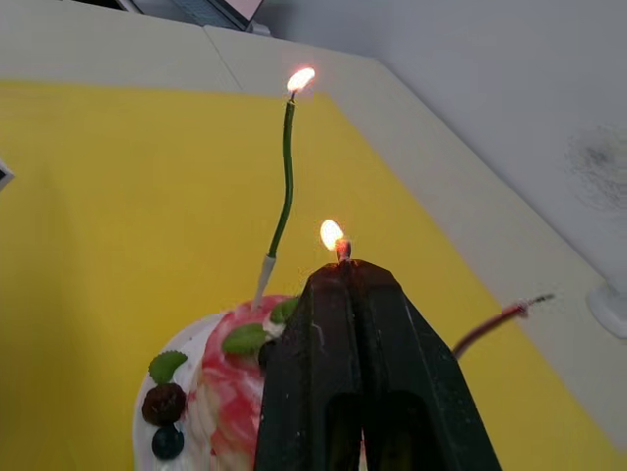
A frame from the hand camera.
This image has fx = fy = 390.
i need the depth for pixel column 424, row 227 around 41.1 cm
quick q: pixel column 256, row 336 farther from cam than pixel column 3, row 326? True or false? false
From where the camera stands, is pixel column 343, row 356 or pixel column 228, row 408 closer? pixel column 343, row 356
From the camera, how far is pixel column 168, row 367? around 19.7 cm
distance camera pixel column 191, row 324 around 21.7 cm
